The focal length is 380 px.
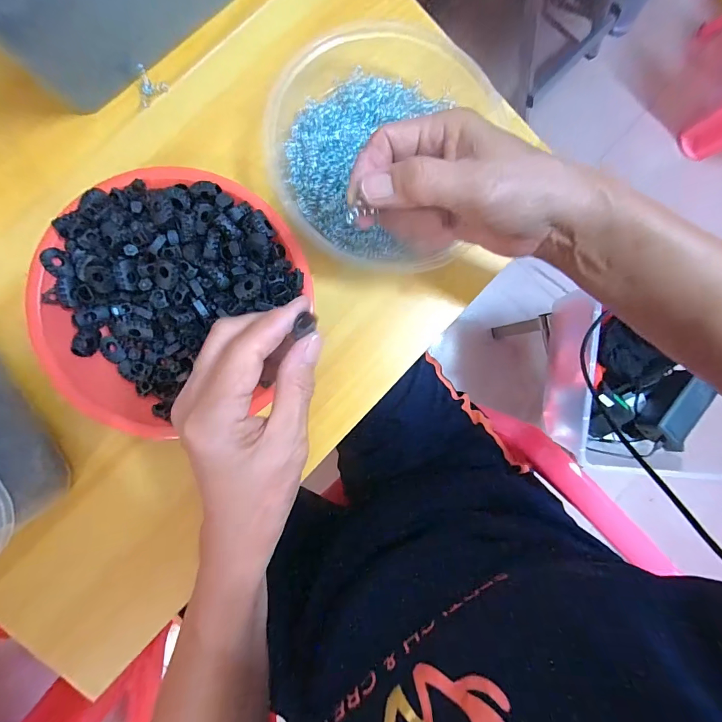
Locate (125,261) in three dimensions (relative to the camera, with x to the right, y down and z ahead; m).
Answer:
(-0.166, -0.070, 0.266)

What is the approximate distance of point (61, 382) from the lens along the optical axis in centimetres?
26.6

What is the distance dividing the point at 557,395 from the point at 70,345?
2.201 feet

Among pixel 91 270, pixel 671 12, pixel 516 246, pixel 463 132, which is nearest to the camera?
pixel 463 132

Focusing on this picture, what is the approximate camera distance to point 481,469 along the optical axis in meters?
0.40

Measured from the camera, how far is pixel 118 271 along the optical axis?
26.4 centimetres

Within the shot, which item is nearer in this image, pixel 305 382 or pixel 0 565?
pixel 305 382

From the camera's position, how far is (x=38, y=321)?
0.27 metres

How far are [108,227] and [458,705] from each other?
13.94 inches

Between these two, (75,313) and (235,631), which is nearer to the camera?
(235,631)

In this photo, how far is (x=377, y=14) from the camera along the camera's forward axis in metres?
0.33

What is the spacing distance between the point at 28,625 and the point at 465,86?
1.874 feet

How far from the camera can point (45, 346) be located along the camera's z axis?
26.7cm

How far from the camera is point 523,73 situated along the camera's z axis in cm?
80.3

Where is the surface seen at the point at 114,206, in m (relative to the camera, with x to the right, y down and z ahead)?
(-0.175, -0.110, 0.267)

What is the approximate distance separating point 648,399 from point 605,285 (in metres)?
0.56

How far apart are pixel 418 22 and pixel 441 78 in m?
0.06

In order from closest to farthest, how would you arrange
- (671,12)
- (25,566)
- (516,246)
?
(516,246)
(25,566)
(671,12)

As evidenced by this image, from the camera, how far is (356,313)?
0.32 metres

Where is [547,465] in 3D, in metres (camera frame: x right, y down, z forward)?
(0.198, 0.111, 0.399)

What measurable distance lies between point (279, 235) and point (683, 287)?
27.4cm

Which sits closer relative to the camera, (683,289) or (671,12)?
(683,289)

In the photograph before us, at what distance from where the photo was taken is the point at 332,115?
0.29m
